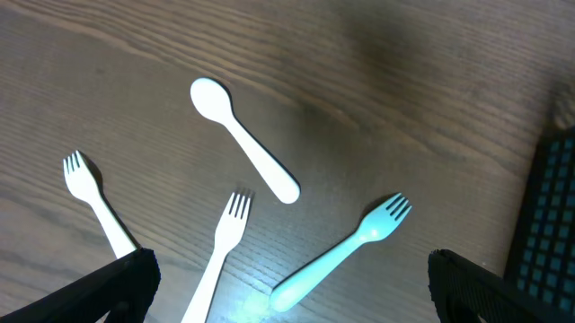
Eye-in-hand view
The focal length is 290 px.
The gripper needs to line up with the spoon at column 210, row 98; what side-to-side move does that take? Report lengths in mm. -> 80 mm to the left
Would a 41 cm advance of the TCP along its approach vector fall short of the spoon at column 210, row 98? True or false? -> False
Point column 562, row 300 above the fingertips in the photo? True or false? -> False
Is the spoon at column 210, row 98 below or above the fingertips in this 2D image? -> Above
